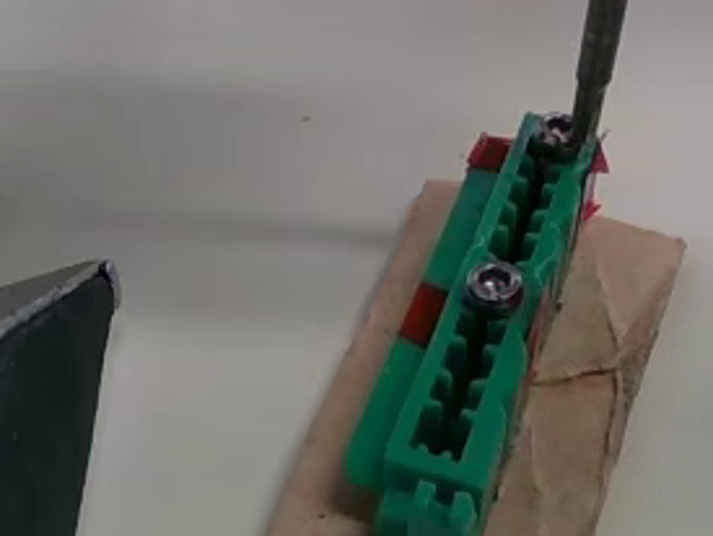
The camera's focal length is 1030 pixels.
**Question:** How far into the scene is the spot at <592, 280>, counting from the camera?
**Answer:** approx. 100 millimetres

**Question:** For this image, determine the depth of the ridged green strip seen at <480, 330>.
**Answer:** approx. 90 millimetres

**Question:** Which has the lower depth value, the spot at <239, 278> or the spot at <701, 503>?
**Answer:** the spot at <701, 503>

